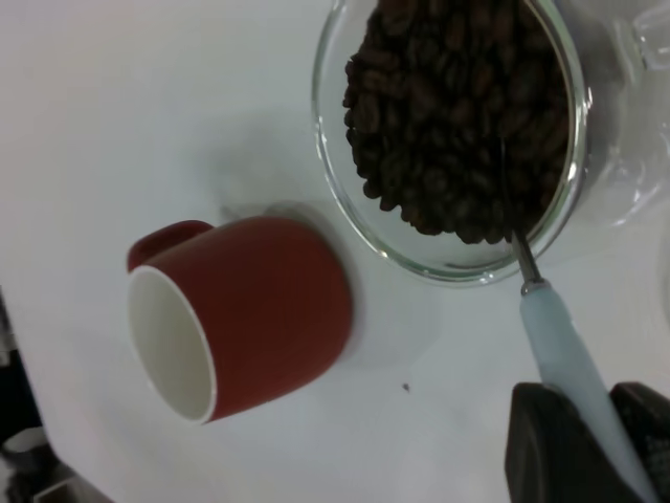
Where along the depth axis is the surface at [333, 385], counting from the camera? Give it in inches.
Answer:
Somewhere near 14.3 in.
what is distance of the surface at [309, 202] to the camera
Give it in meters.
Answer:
Depth: 0.334 m.
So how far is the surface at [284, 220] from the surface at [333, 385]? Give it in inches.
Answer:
Somewhere around 4.0 in.
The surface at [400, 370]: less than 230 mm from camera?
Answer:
No.
